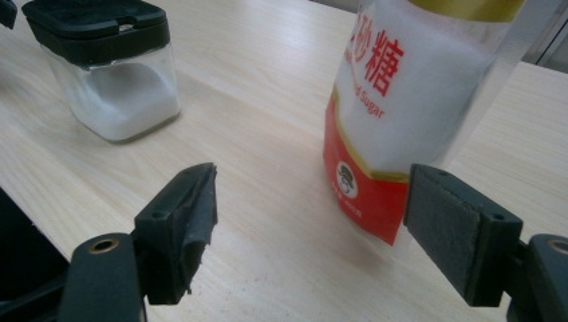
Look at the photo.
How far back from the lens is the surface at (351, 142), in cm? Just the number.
15.5

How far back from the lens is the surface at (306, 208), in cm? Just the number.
20.4

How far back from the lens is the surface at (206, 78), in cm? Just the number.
32.7

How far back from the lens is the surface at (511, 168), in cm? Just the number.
25.5

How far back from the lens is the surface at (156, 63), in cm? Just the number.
21.8

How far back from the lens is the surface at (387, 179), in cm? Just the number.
14.3

